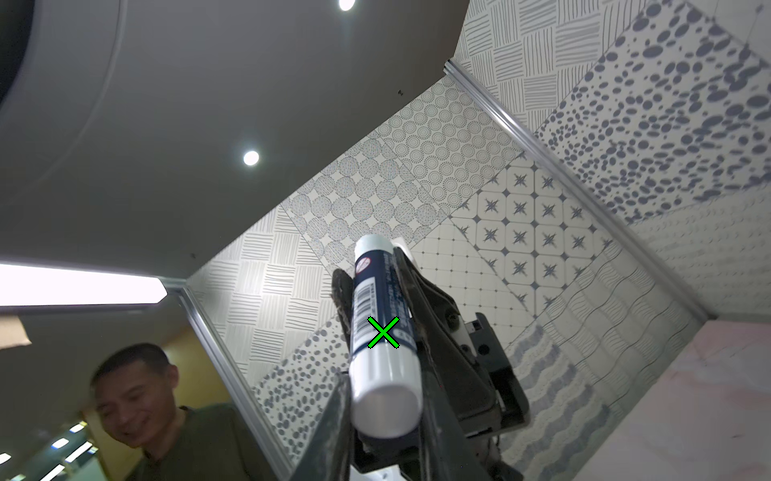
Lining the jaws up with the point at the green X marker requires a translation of 0 millimeters right and 20 millimeters up.
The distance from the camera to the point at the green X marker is 90 millimeters.
